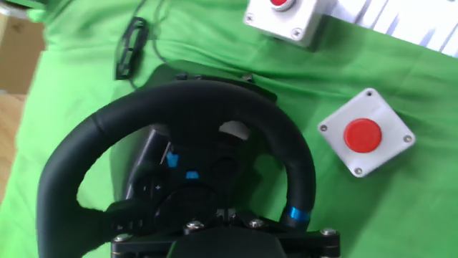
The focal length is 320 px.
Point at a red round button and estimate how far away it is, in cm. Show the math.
Position in the image: (363, 132)
Edges: (363, 118), (363, 153)
Size in the image = 153 - 118 = 35 px
True size ≈ 3.3 cm
Depth = focal length * true size / size in the image = 320 * 3.3 / 35 = 30.2 cm
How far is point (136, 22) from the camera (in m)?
0.520
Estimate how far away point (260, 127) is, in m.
0.296
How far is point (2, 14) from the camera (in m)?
1.354
